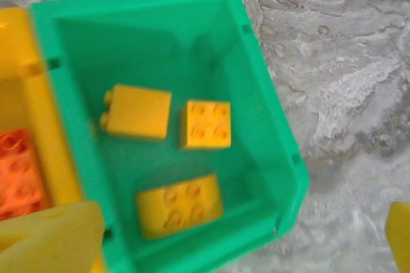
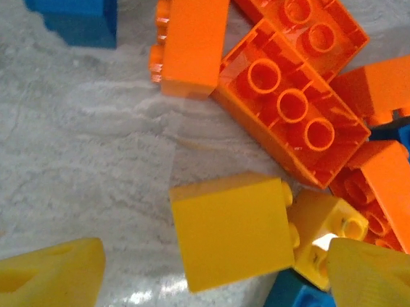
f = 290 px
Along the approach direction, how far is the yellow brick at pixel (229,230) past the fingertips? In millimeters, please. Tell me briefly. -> 5 millimetres forward.
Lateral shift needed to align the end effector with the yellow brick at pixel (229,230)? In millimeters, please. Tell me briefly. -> Estimate: 5 millimetres to the right.
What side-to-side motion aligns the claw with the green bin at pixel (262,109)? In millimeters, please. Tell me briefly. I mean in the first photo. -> Looks like 12 millimetres to the right.
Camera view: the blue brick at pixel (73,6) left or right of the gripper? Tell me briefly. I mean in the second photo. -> Left.
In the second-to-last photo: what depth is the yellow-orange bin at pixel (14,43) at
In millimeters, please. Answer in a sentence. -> The yellow-orange bin at pixel (14,43) sits about 142 millimetres away.
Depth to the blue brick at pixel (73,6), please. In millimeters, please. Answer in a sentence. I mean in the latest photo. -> I'd say 86 millimetres.
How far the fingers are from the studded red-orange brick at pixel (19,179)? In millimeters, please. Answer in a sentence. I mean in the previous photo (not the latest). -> It measures 159 millimetres.
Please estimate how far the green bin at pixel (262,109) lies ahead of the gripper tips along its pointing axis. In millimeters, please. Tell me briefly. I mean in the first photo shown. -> 102 millimetres along the approach axis.
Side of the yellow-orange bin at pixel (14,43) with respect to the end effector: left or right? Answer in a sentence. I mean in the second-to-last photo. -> It's left for the yellow-orange bin at pixel (14,43).
